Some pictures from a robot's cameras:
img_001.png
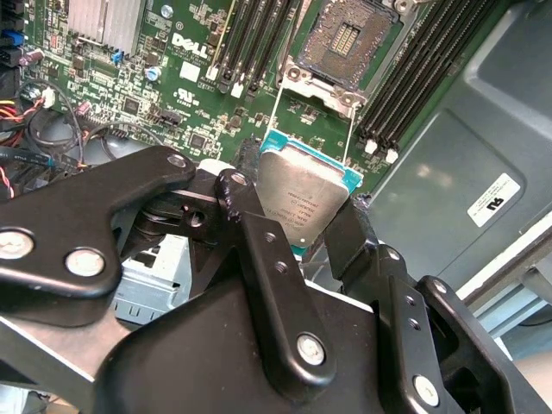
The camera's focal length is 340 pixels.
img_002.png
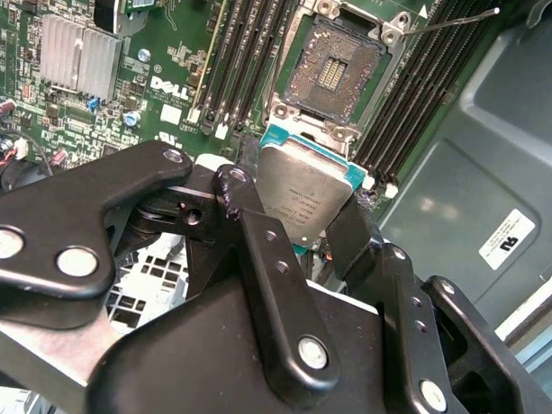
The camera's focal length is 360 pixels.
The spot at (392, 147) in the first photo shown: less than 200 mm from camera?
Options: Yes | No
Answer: No
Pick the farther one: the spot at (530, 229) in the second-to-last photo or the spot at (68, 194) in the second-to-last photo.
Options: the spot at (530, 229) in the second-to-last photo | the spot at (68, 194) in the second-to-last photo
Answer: the spot at (530, 229) in the second-to-last photo
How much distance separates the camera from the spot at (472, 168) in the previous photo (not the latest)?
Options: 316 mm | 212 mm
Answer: 212 mm
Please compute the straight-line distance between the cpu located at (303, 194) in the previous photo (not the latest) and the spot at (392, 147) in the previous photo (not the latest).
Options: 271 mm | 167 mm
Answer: 167 mm
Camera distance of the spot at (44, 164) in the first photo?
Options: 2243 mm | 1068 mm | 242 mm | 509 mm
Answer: 242 mm
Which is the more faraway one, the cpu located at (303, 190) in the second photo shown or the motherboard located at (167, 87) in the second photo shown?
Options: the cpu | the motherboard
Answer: the motherboard
